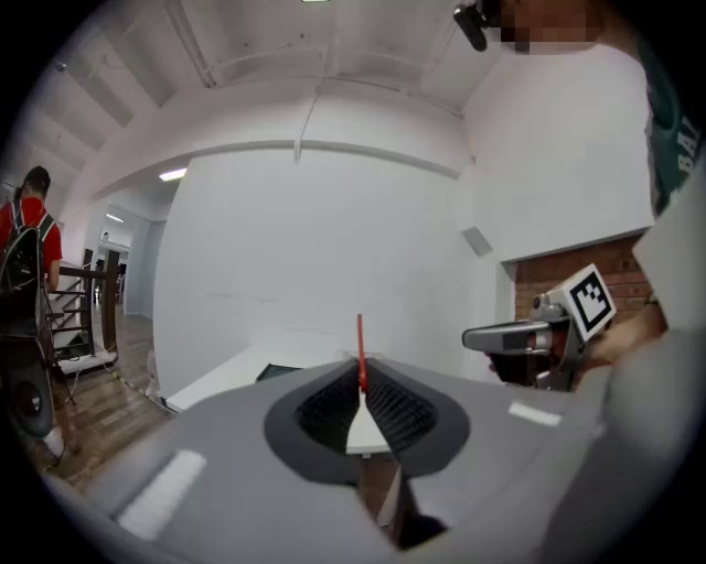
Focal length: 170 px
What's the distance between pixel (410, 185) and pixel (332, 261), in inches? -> 30.4 inches
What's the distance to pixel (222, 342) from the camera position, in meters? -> 0.805 meters
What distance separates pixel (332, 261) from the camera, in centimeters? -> 93.1 centimeters
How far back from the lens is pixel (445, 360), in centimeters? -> 94.8 centimeters
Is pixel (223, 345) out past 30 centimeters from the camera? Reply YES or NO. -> YES
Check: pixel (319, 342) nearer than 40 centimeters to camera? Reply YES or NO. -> NO
